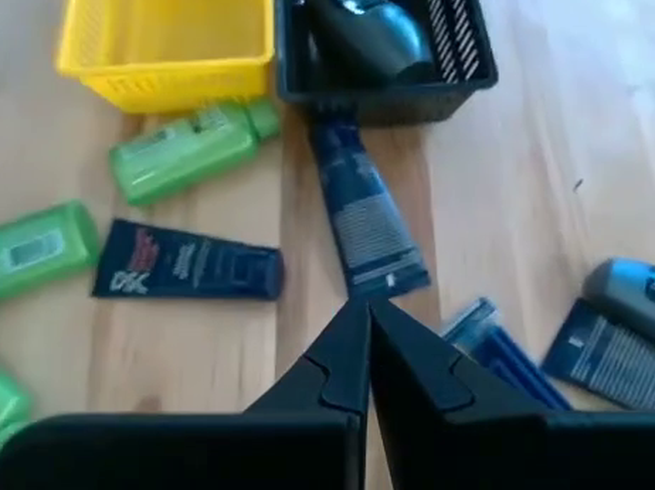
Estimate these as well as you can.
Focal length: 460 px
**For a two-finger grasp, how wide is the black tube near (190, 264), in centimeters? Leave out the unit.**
3.5

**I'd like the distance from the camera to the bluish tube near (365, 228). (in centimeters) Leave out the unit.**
24.4

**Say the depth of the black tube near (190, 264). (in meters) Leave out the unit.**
0.234

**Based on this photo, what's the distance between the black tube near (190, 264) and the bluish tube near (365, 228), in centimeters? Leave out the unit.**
9.2

